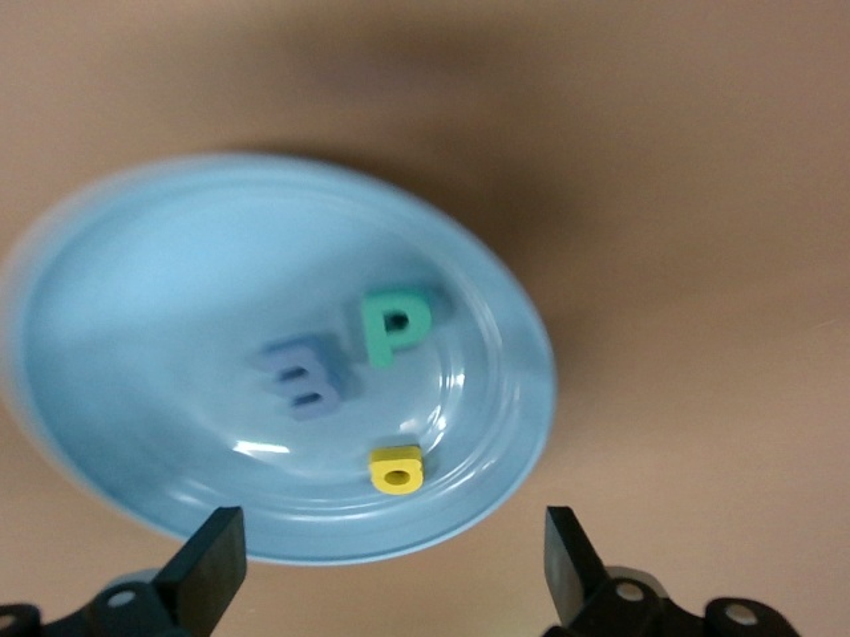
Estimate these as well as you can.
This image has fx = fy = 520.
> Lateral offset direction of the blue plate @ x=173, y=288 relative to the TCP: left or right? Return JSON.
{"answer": "left"}
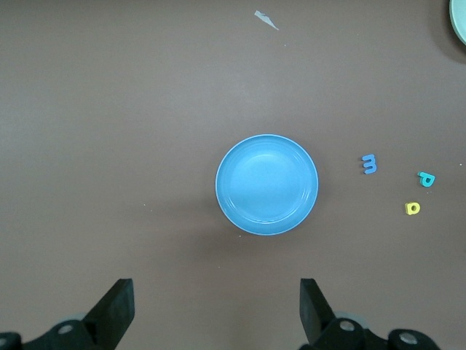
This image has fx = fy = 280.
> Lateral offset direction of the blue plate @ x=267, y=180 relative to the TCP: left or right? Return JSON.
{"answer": "right"}
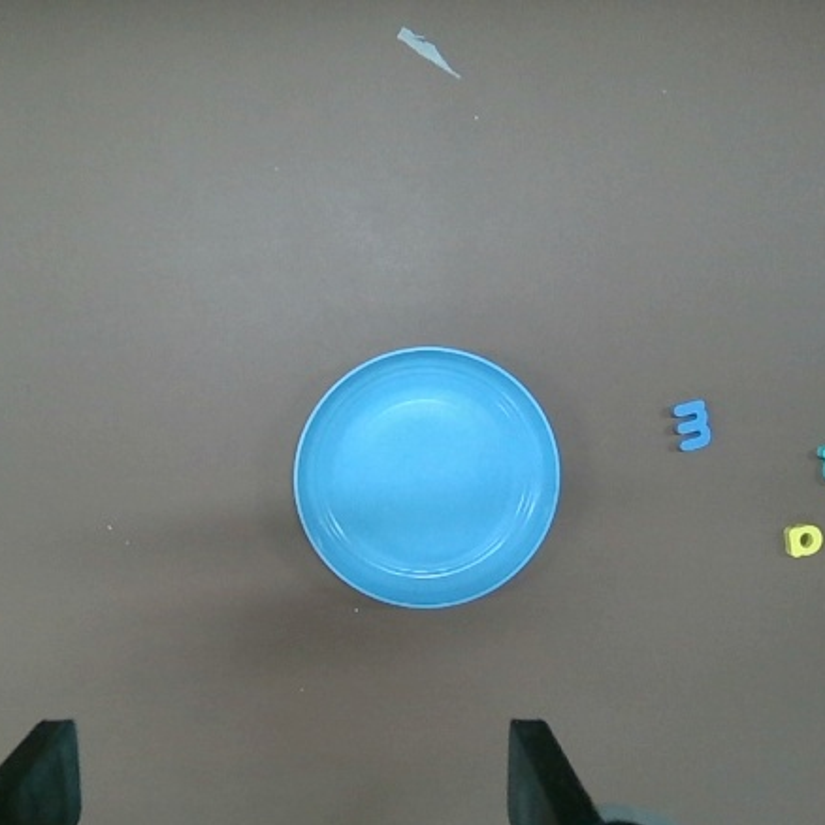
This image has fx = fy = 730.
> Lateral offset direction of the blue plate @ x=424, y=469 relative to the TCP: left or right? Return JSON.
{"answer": "right"}
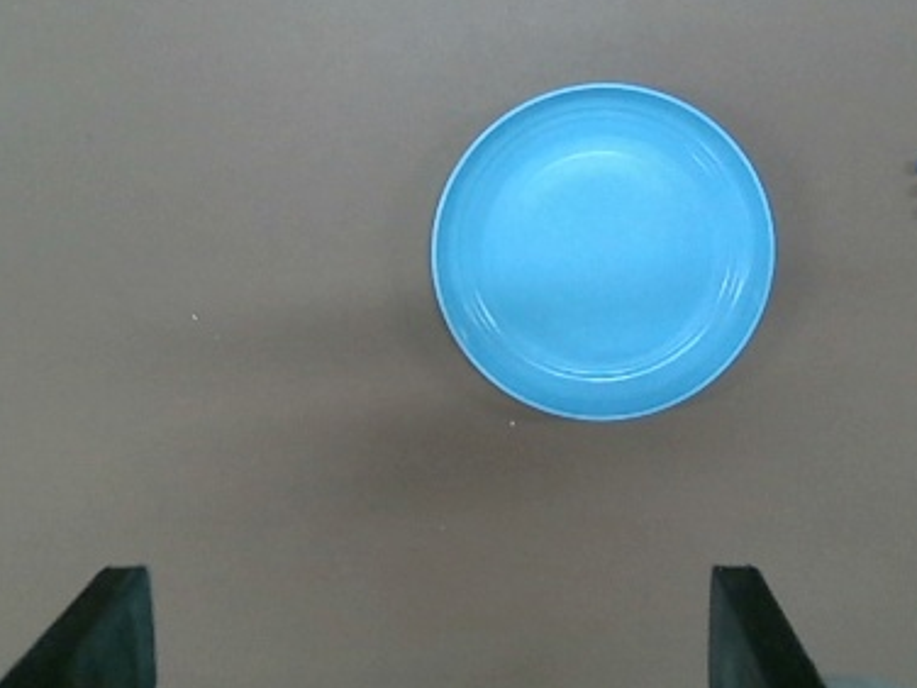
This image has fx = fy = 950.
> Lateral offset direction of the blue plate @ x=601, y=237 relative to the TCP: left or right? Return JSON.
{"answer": "right"}
